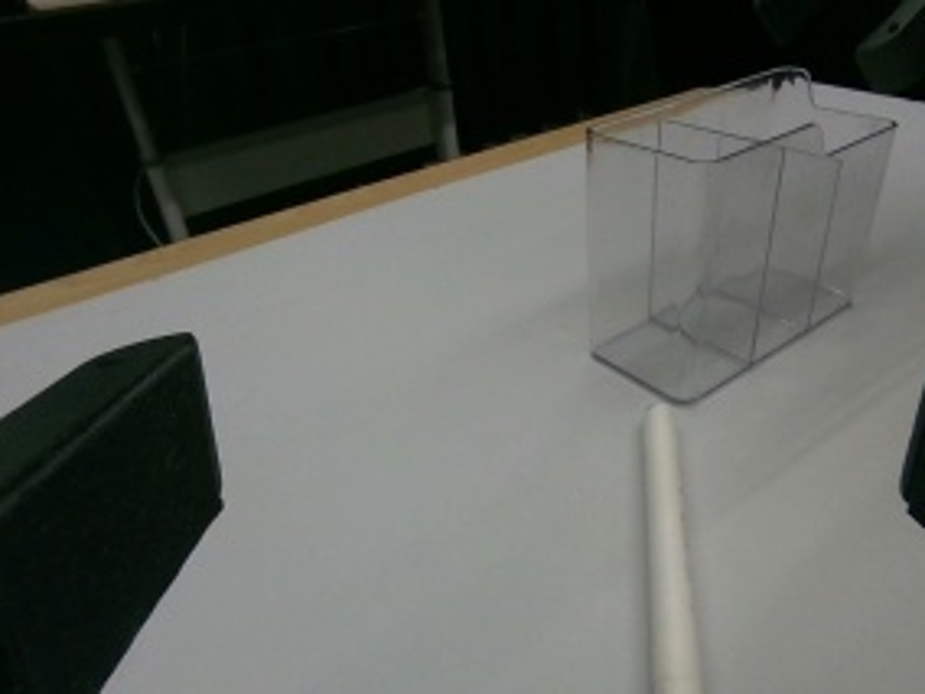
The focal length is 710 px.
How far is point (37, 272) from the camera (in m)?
1.721
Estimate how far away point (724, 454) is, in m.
0.270
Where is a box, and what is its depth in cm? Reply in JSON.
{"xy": [740, 245], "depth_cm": 26.4}
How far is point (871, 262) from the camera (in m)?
0.387
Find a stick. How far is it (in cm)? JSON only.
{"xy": [669, 601], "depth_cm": 20.5}
